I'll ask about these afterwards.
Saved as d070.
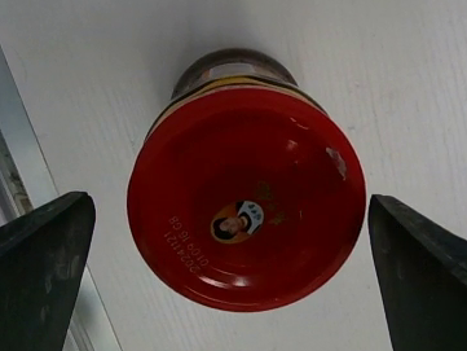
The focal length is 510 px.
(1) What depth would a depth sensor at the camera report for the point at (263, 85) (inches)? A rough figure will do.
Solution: 5 inches.
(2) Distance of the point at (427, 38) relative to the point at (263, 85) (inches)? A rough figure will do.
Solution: 6 inches.
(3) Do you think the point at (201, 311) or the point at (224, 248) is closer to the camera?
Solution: The point at (224, 248).
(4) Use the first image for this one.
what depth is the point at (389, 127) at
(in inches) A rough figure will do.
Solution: 11 inches.
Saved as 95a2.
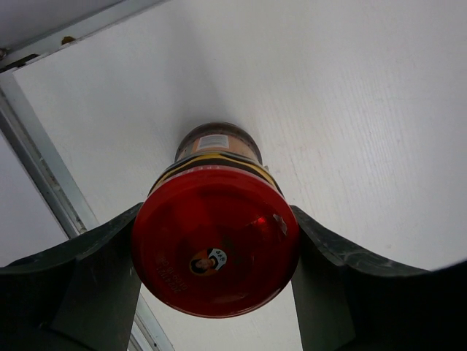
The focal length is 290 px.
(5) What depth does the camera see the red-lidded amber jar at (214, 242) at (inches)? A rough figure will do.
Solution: 4 inches.
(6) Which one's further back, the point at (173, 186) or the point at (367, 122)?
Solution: The point at (367, 122).
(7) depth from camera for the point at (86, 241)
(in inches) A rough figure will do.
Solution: 4 inches.
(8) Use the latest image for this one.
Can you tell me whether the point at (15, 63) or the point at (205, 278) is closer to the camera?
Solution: The point at (205, 278).
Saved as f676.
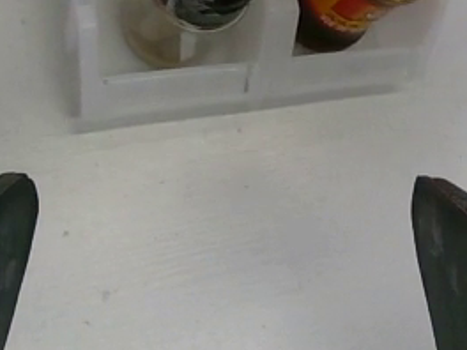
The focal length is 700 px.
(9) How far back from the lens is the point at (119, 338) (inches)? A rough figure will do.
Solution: 17 inches.
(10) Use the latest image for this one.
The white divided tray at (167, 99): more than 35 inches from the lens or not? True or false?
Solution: False.
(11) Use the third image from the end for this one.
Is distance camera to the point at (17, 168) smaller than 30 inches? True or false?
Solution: True.
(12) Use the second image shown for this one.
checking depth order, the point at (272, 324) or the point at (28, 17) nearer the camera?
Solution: The point at (28, 17).
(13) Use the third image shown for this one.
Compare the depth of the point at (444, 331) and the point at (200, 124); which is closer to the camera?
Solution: The point at (444, 331).
